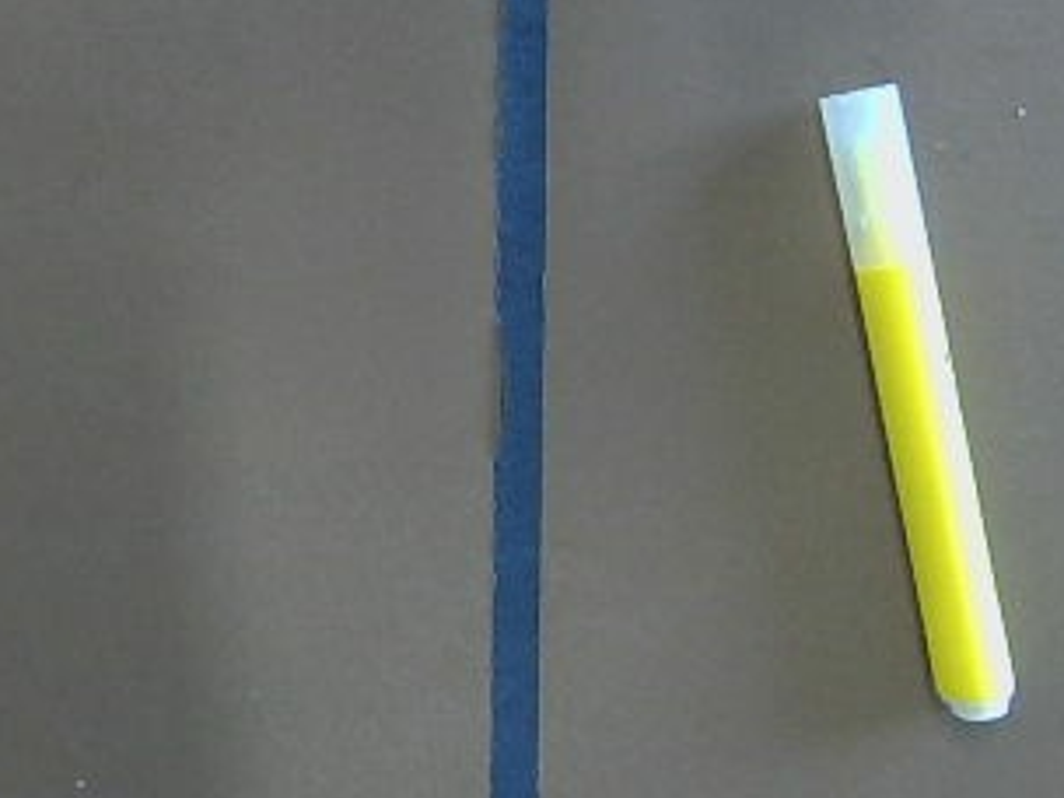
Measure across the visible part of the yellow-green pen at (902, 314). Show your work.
Real size ~ 13.2 cm
Edge pixels: (858, 93), (982, 718)
Size in pixels = sqrt((982 - 858)**2 + (718 - 93)**2) = 637 px
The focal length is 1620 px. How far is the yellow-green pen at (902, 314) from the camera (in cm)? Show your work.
Depth = focal length * real size / size in pixels = 1620 * 13.2 / 637 = 33.6 cm
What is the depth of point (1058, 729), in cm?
34.4
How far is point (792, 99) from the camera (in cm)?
33.3
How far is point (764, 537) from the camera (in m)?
0.341
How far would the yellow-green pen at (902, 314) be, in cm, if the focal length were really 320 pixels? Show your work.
Depth = focal length * real size / size in pixels = 320 * 13.2 / 637 = 6.6 cm
